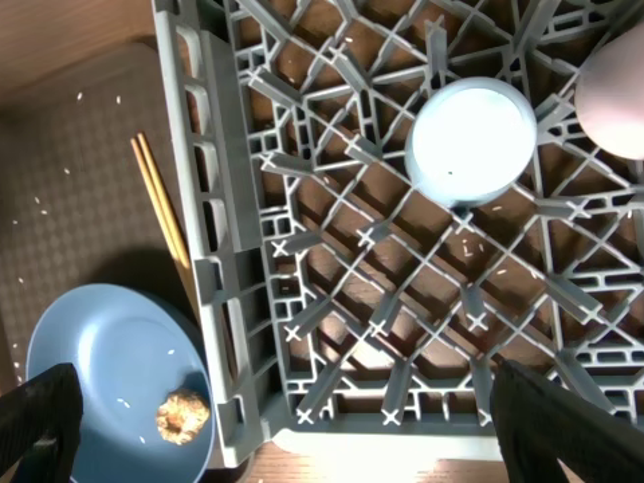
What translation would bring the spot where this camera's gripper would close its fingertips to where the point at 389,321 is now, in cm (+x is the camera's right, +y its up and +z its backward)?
(5.0, -1.7, -18.8)

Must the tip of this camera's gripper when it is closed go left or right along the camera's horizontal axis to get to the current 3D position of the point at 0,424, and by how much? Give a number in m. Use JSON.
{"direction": "left", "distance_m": 0.045}

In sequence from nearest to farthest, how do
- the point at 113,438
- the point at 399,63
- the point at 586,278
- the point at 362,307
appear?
the point at 586,278 → the point at 399,63 → the point at 362,307 → the point at 113,438

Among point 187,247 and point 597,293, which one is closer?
point 597,293

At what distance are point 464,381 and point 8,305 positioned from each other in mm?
463

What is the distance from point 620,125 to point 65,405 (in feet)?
0.907

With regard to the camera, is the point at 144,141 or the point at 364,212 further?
the point at 144,141

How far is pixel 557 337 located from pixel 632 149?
124 millimetres

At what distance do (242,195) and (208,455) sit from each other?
20.6 cm

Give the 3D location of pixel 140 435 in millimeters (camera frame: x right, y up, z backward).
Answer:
(-178, -189, -412)

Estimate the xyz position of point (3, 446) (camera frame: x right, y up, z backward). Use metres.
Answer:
(-0.053, -0.034, -0.068)

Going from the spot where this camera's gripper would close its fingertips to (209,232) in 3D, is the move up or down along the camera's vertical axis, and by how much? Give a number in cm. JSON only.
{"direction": "up", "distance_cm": 4.0}

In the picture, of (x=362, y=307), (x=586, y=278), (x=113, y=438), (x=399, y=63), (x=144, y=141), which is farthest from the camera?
(x=113, y=438)

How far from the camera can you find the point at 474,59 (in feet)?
0.974

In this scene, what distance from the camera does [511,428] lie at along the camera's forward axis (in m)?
0.095

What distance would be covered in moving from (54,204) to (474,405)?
1.390 feet

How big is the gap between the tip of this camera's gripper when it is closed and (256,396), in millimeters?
247

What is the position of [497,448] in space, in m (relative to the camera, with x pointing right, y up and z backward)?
(0.118, -0.141, -0.304)

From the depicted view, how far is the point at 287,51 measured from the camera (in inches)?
13.50

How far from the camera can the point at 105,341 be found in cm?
40.7

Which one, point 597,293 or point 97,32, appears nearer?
point 597,293

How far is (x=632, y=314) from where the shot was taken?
0.958 feet

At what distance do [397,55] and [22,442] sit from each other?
31.5 centimetres

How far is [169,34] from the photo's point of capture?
0.266m

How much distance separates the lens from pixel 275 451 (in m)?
0.378

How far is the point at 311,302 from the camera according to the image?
0.320 meters

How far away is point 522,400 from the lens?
90 millimetres
